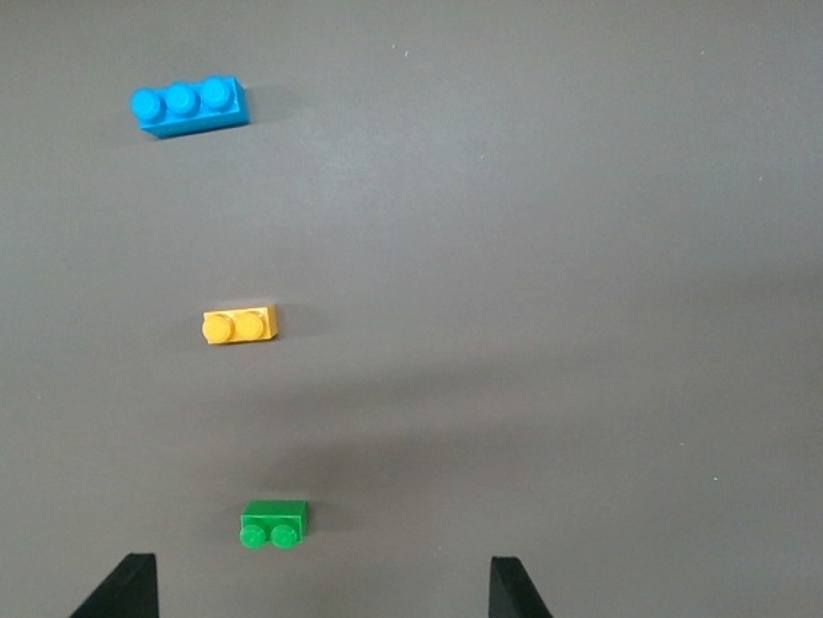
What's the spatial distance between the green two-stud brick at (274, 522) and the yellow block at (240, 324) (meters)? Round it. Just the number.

0.21

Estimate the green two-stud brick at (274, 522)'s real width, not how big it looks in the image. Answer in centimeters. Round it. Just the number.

5

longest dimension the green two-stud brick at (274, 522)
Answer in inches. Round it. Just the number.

3

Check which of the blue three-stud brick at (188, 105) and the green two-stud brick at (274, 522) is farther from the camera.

green two-stud brick

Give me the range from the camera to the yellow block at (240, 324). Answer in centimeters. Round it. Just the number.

54

